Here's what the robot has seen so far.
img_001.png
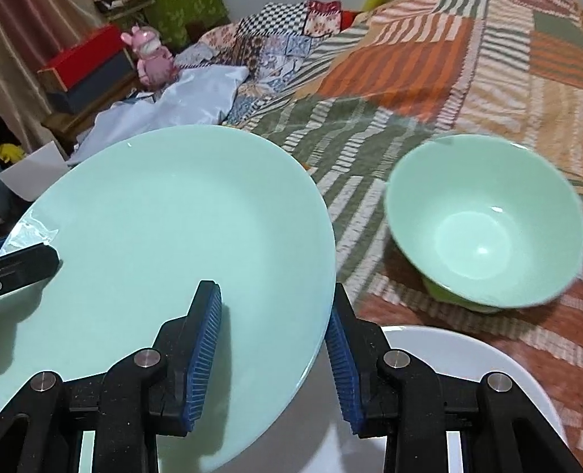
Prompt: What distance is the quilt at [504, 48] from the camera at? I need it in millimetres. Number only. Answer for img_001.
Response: 386

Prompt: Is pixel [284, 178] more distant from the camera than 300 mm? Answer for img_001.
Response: Nope.

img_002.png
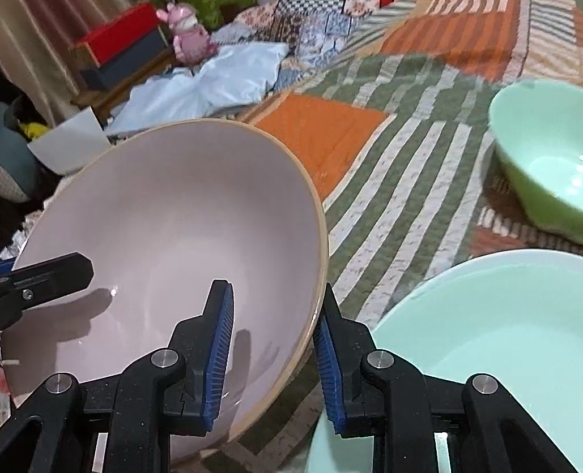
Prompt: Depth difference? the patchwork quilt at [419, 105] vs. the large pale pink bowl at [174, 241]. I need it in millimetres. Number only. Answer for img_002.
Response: 119

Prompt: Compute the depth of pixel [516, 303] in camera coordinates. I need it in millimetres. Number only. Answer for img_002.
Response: 147

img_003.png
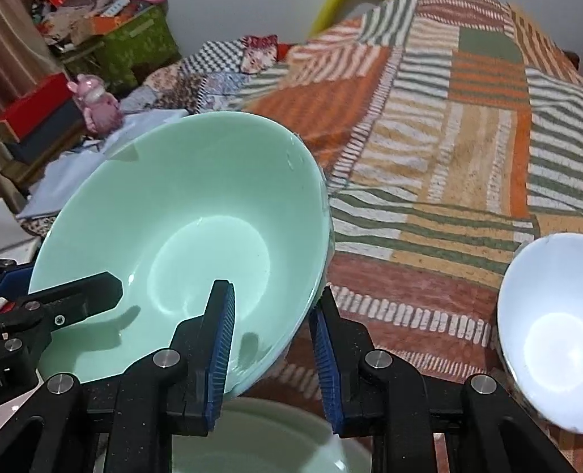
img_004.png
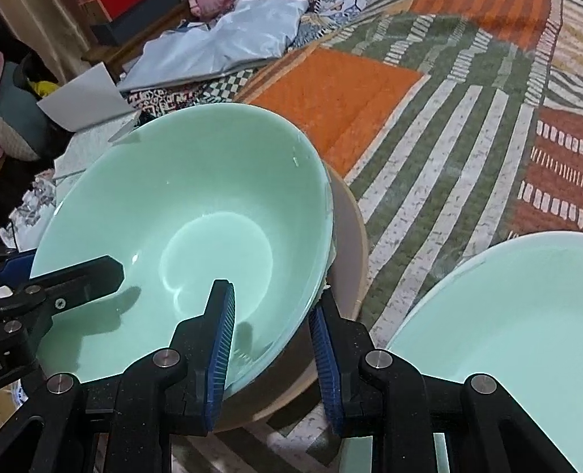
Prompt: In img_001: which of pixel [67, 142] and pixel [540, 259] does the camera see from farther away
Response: pixel [67, 142]

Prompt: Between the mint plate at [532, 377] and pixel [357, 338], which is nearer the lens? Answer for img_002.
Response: pixel [357, 338]

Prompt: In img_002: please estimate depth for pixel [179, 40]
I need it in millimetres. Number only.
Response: 877

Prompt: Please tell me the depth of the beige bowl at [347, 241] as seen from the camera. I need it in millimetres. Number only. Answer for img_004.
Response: 139

